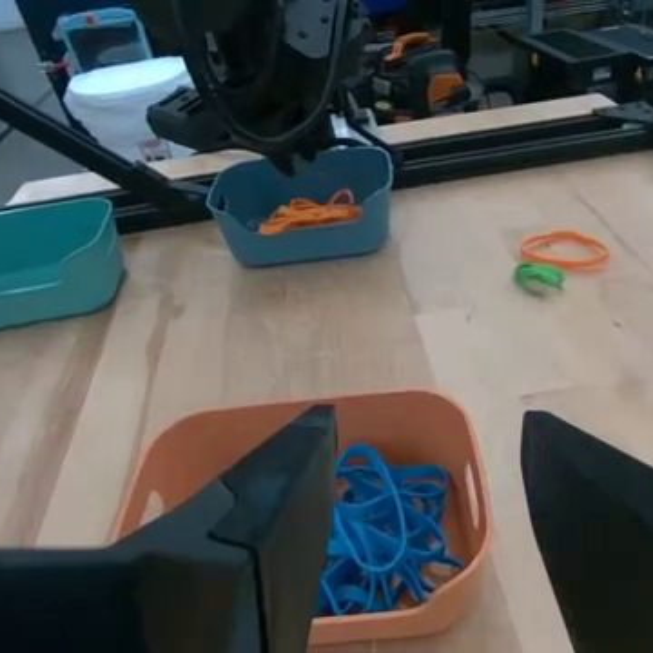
Q1. What's the range from the camera to the orange basket at pixel <407, 423>? No need to be exact.
A1. 30 centimetres.

Q2. Is the breadth of the small blue basket at pixel <254, 189> smaller than 6 centimetres?
A2. No.

Q3. How far do you reckon the small blue basket at pixel <254, 189> is from the teal basket at pixel <20, 265>? No need to be exact.
A3. 22 centimetres.

